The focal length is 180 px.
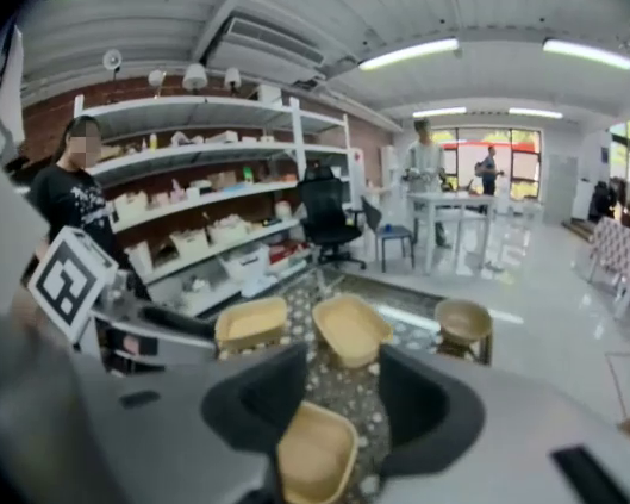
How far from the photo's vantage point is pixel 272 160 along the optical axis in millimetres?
2290

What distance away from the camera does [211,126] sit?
1686 mm

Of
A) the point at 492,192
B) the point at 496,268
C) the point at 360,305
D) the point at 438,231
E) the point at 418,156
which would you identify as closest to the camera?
the point at 360,305

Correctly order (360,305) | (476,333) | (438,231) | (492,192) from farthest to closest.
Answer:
1. (492,192)
2. (438,231)
3. (360,305)
4. (476,333)

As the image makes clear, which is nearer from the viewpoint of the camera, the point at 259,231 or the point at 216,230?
the point at 216,230

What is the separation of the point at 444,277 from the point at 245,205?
7.971 ft

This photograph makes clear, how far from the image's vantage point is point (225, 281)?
1718 millimetres

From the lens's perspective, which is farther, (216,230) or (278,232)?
(278,232)

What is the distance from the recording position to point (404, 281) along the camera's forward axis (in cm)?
154.6

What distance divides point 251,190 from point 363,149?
11.597 ft

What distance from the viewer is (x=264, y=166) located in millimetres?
2287

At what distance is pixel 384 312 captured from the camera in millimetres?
408

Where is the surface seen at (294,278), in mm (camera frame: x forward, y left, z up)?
(652, 75, -95)

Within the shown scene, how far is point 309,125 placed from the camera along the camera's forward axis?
2.30m

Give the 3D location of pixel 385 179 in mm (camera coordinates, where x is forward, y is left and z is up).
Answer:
(4720, -1990, 2138)

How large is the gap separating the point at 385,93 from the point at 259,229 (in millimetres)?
3877

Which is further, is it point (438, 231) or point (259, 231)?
point (438, 231)

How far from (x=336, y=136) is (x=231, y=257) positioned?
2.94 metres

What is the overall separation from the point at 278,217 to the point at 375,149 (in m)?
3.93

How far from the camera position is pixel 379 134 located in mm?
4404

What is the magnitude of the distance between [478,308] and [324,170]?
200.7cm

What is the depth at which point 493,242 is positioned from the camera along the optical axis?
1906mm

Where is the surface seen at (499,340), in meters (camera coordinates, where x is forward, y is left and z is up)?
(0.698, -1.153, -0.566)
